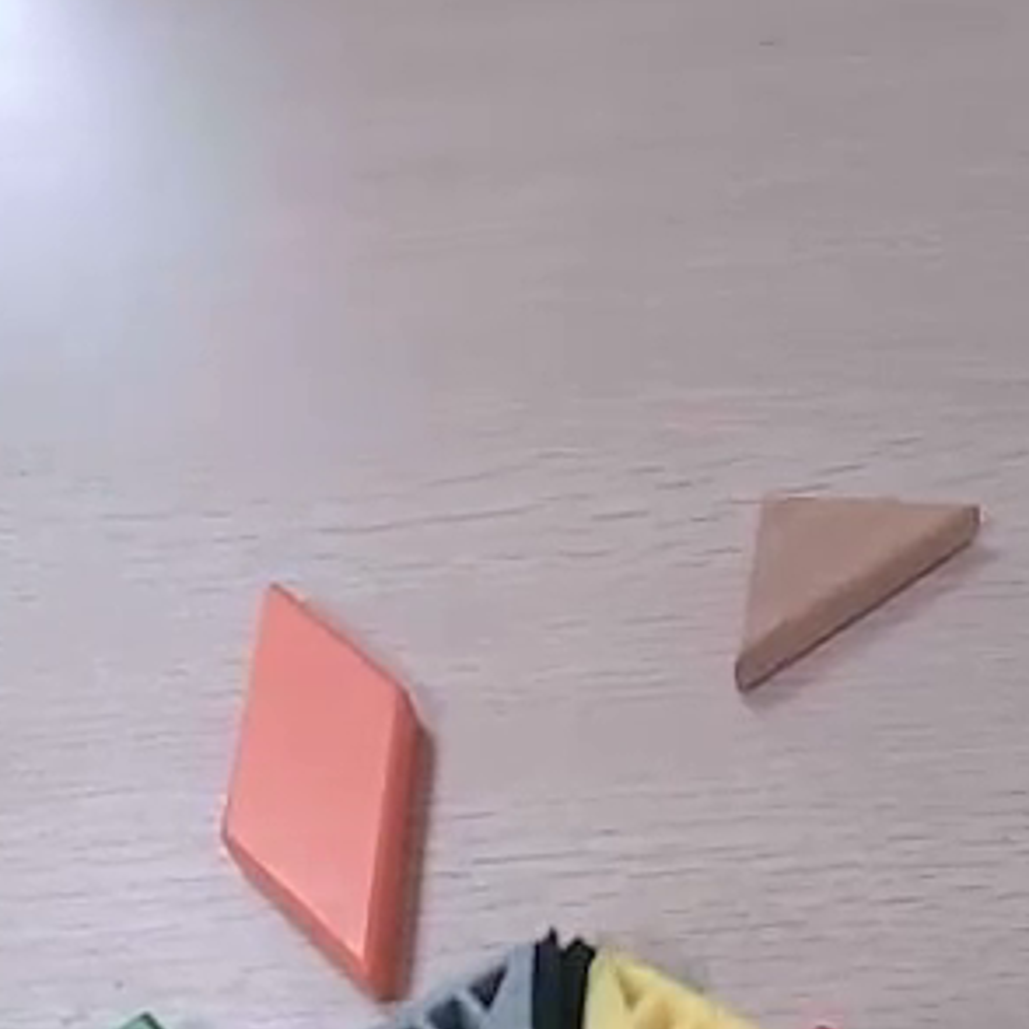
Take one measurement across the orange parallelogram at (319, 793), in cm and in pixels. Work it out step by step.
Physical size ≈ 2.9 cm
Endpoints: (229, 784), (427, 805)
Apparent size = √((427 − 229)² + (805 − 784)²) = 199 px
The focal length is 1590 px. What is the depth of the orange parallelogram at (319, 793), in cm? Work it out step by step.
Distance = focal length × physical size ÷ apparent size = 1590 × 2.9 ÷ 199 = 23.2 cm
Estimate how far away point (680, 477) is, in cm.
26.8
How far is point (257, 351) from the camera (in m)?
0.30
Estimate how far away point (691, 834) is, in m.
0.23
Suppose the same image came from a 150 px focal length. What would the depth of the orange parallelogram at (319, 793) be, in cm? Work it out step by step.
Distance = focal length × physical size ÷ apparent size = 150 × 2.9 ÷ 199 = 2.2 cm
